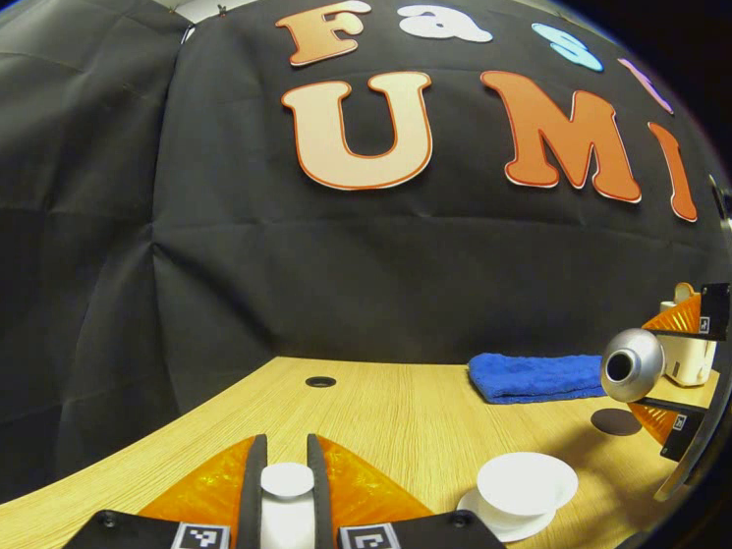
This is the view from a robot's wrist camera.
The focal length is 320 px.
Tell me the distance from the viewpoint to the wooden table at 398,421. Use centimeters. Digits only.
37.2
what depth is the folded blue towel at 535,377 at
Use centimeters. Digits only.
45.1
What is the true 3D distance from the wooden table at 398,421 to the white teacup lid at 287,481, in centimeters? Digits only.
32.5
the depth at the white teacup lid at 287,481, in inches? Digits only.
3.3
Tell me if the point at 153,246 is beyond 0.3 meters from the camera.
Yes.
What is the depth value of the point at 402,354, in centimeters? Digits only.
63.1
